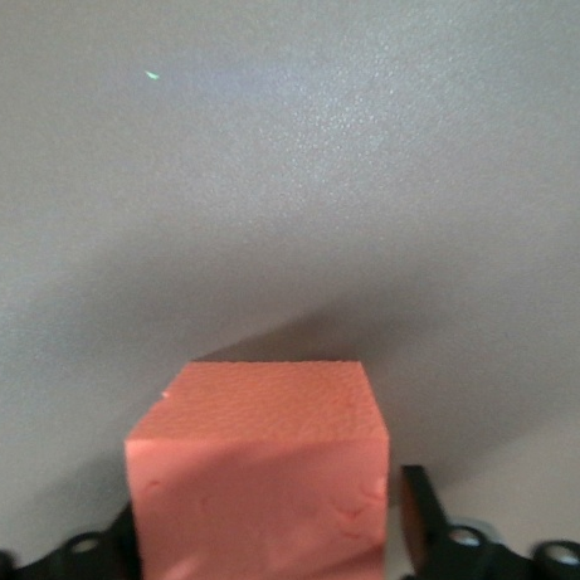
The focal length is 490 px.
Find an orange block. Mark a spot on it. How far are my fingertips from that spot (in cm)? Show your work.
Where the fingertips would meet: pixel (289, 481), depth ≈ 16.4 cm
Orange block: pixel (258, 459), depth ≈ 10.7 cm
Ahead = object depth - fingertip depth = 10.7 - 16.4 = -5.7 cm
Right of the fingertips ≈ -0.3 cm
Down from the fingertips ≈ -2.5 cm
Total distance = √(ahead² + right² + down²) = √((-5.7)² + (-0.3)² + (-2.5)²) = 6.2 cm
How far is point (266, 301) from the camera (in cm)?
15.9
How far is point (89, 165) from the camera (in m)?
0.149
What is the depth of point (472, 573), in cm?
9.6
